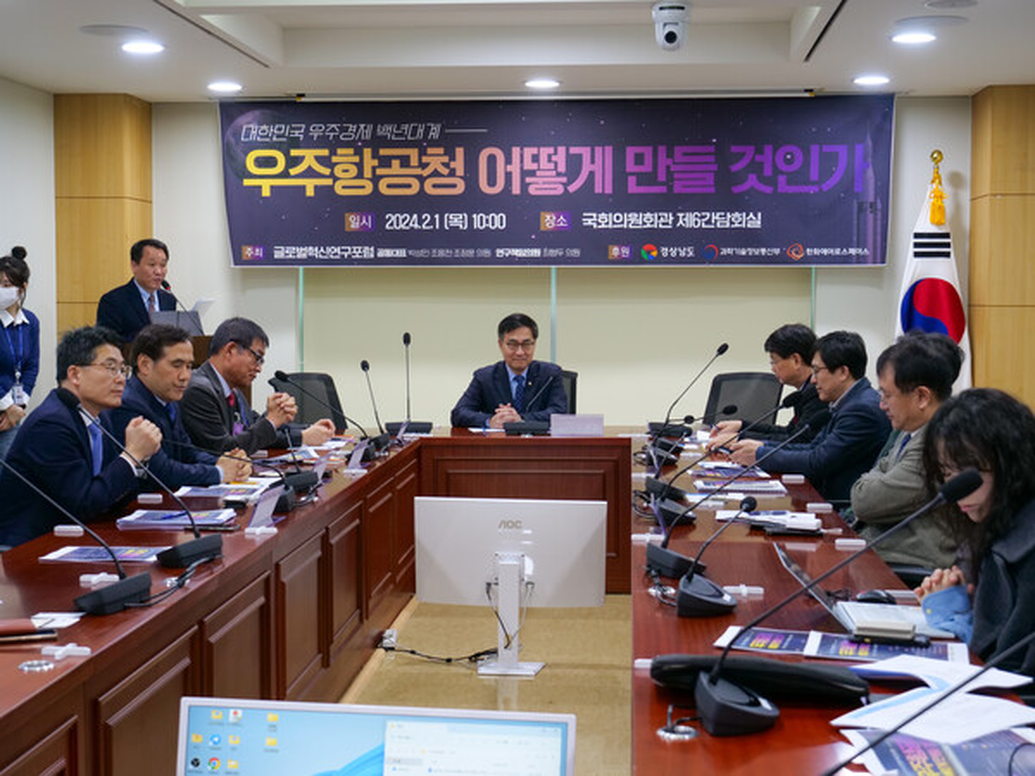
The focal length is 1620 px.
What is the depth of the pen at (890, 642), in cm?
289.3
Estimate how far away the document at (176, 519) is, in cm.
456.4
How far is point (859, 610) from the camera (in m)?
3.037
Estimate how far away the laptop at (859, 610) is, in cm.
310.6
